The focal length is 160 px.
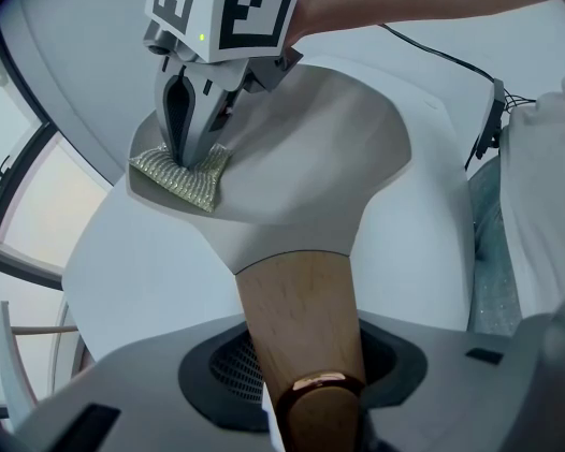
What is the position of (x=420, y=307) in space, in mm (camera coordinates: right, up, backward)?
(164, -99, -142)

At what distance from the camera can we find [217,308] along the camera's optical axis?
0.148 m

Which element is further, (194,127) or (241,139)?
(241,139)

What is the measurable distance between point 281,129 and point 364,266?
0.238 meters

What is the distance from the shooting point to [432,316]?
135 millimetres

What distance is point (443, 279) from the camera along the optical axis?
15.1 centimetres

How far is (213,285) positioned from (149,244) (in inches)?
4.25

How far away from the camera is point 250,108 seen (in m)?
0.250

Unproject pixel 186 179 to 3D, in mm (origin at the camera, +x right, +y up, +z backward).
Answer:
(-104, 50, -162)

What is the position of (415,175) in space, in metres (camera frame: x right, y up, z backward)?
(0.228, 0.090, -0.223)

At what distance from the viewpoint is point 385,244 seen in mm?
180

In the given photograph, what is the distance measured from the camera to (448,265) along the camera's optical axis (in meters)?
0.157

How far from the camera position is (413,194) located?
20.7 cm

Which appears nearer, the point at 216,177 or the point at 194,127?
the point at 194,127

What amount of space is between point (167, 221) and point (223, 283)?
11.5 cm

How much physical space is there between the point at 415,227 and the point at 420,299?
0.099 meters

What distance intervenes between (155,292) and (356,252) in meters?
0.240

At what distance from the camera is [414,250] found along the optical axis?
173mm

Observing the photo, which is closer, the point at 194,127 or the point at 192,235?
the point at 194,127

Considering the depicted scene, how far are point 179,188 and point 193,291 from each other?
0.357ft

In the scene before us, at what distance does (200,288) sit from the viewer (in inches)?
6.17
